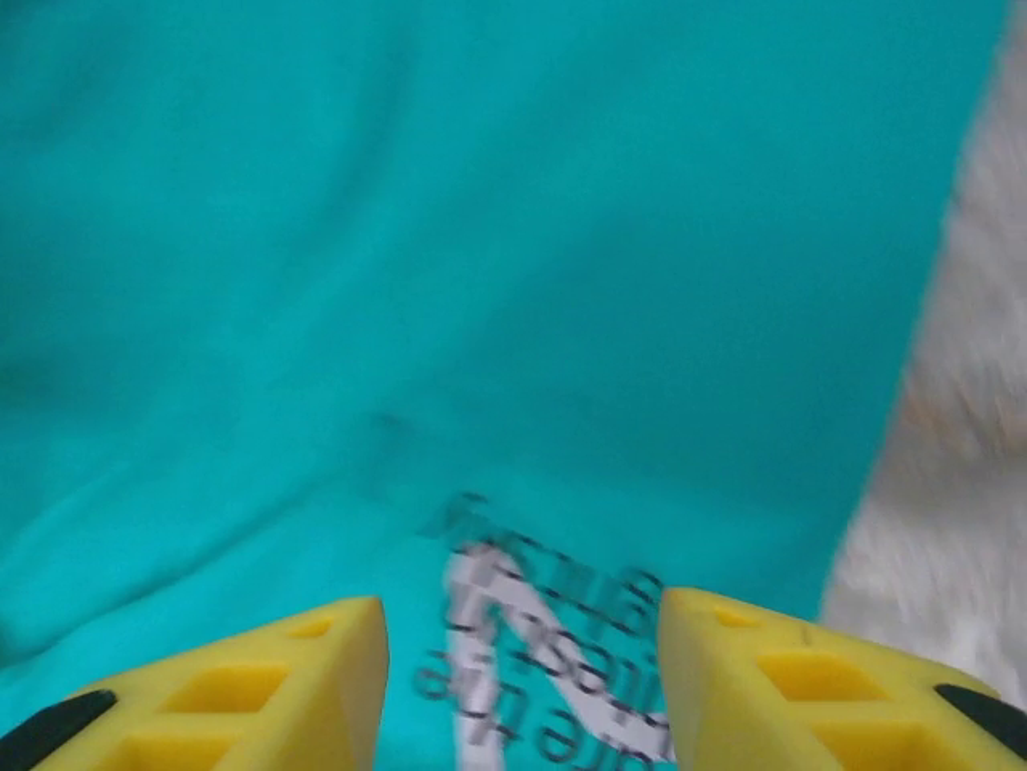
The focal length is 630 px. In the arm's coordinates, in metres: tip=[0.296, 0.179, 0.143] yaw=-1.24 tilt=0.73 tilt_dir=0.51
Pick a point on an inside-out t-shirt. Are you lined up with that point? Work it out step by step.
Inside-out t-shirt: pixel (493, 317)
Going straight down, the gripper lands at: (575, 593)
Error right in the image ≈ -0.023 m
Error up in the image ≈ 0.089 m
Image right, in the arm's axes = (cos(yaw), sin(yaw)) = (cos(-1.24), sin(-1.24)) = (0.325, -0.946)
Image up, in the arm's axes = (-sin(yaw), cos(yaw)) = (0.946, 0.325)
Move = error right × image right + error up × image up = -0.023 × (0.325, -0.946) + 0.089 × (0.946, 0.325) = (0.077, 0.051) m
Target = tip + move = (0.296, 0.179) + (0.077, 0.051) = (0.373, 0.230) m
Distance to move = √(0.077² + 0.051²) = 0.092 m
Lined up (within 0.02 m)? 0.092 ≥ 0.02, so no
